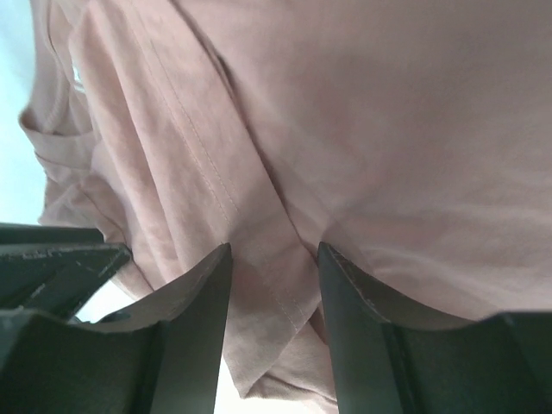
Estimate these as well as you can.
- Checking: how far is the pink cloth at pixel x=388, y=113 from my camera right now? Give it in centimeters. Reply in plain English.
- The distance between the lens and the pink cloth at pixel x=388, y=113 is 11.9 centimeters.
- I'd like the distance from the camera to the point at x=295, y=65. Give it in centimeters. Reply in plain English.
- Along the camera's viewing axis, the point at x=295, y=65 is 12.5 centimeters out.
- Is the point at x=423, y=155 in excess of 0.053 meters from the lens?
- Yes
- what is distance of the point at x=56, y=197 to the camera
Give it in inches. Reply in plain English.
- In camera coordinates, the point at x=56, y=197 has a depth of 9.6 inches.
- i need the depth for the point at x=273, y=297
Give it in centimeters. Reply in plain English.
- The range from the camera to the point at x=273, y=297 is 15.0 centimeters.
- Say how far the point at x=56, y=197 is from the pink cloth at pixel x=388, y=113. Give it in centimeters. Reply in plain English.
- The straight-line distance between the point at x=56, y=197 and the pink cloth at pixel x=388, y=113 is 23.9 centimeters.
